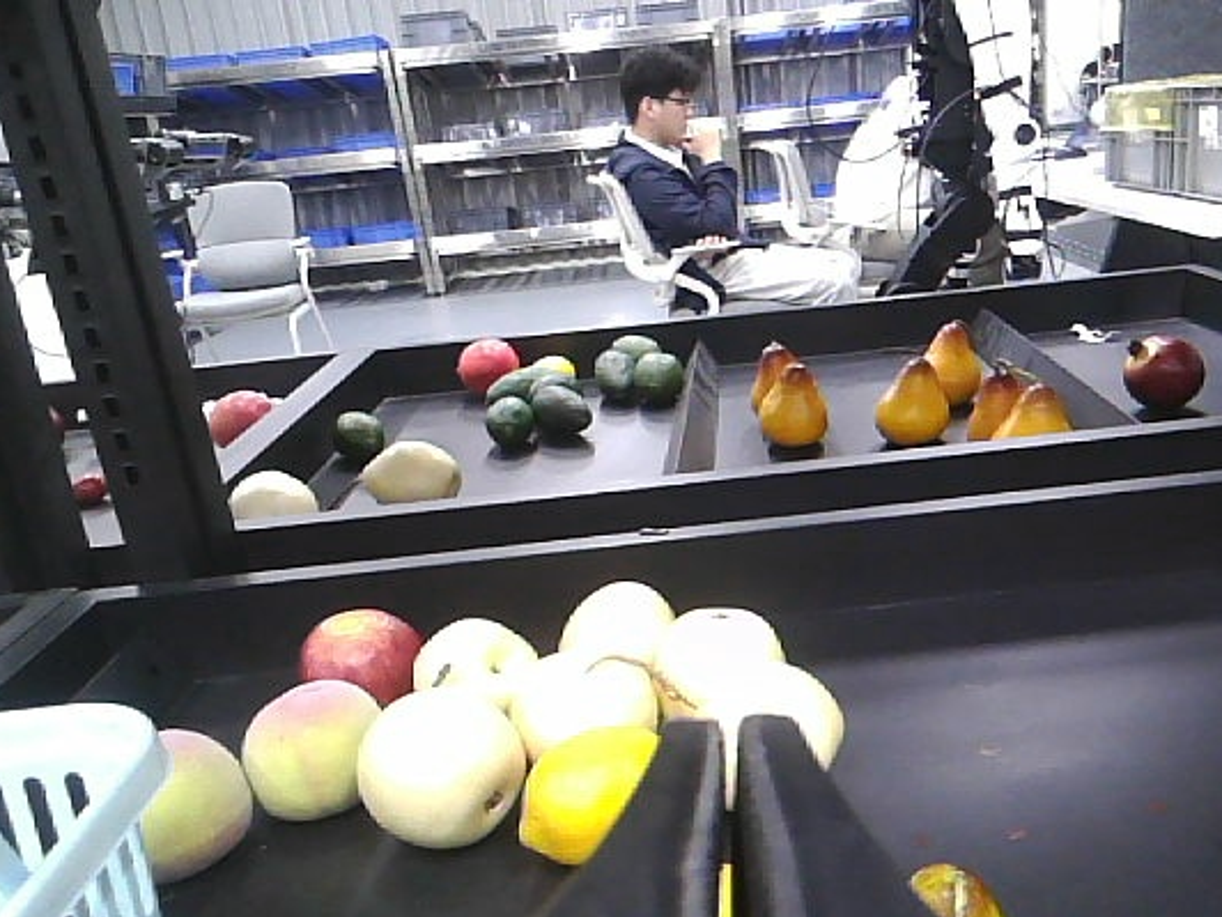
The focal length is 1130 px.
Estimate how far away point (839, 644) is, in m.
0.787
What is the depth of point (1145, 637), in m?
0.755
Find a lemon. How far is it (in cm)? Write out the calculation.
Pixel: (584, 789)
Opposite edges: (541, 854), (614, 726)
Size in the image = √((614 - 541)² + (854 - 726)²) = 147 px
Physical size ≈ 7.1 cm
Distance from the camera = focal length × physical size / size in the image = 1130 × 7.1 / 147 = 54.6 cm
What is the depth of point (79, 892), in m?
0.376
